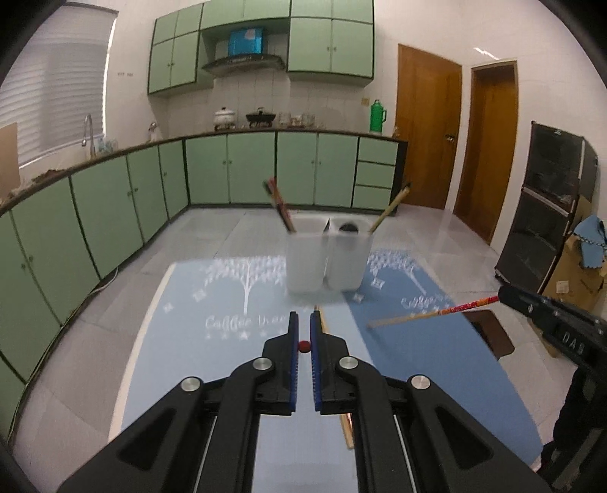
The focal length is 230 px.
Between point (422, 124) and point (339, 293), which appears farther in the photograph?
point (422, 124)

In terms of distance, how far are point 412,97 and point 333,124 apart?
1028 mm

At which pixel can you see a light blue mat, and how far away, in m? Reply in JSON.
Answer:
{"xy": [182, 364], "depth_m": 0.270}

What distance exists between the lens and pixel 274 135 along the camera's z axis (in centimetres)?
186.1

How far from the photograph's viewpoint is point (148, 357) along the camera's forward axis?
0.267m

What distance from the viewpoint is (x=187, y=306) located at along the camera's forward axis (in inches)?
14.50

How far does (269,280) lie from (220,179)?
1.980m

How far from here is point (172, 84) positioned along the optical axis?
160.6 centimetres

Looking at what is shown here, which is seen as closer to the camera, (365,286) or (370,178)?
(365,286)

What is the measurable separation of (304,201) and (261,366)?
86.48 inches

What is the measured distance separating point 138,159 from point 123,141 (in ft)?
2.400

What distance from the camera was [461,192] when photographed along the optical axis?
93.94 inches

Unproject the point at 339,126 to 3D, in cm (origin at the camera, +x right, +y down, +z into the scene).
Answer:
(39.5, -144.8, 224.8)

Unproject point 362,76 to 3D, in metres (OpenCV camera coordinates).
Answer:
(0.535, -1.649, 1.596)

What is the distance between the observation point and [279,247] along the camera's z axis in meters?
1.606

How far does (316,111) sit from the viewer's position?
2.170 metres

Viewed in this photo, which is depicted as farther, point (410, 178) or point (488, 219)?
point (410, 178)

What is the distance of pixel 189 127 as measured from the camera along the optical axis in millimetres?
2241
